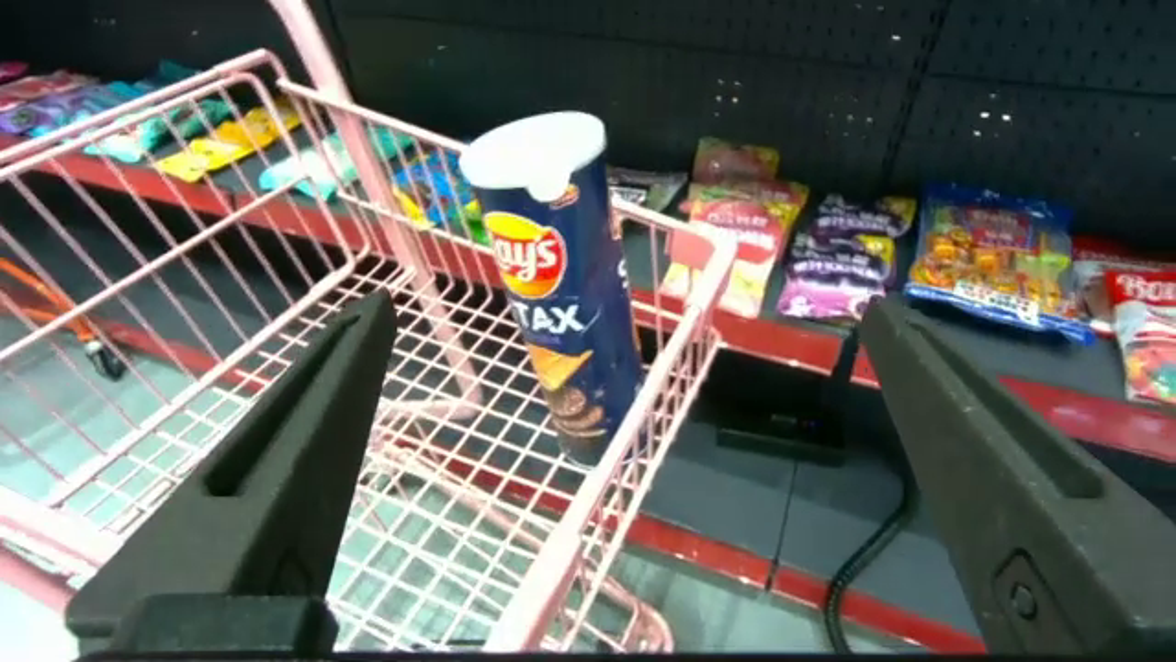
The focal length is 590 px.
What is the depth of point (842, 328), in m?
0.603
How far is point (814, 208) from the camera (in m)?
0.769
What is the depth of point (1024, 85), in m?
0.651
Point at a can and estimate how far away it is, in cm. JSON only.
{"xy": [533, 164], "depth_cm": 26.1}
